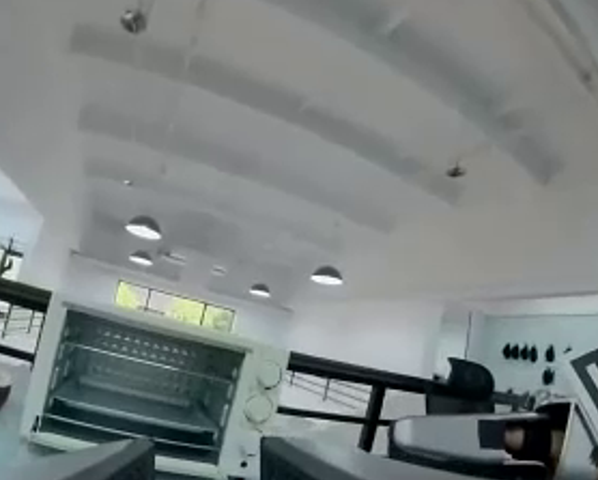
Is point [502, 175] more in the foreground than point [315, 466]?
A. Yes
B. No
B.
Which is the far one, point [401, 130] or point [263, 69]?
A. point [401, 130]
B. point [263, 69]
A.
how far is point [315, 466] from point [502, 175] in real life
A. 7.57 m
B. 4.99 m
B.
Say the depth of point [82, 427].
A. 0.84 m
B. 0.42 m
B.
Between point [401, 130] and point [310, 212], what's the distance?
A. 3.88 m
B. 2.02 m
B.
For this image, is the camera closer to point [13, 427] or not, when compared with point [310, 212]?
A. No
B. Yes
B.
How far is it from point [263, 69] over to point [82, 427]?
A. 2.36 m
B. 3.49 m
B.
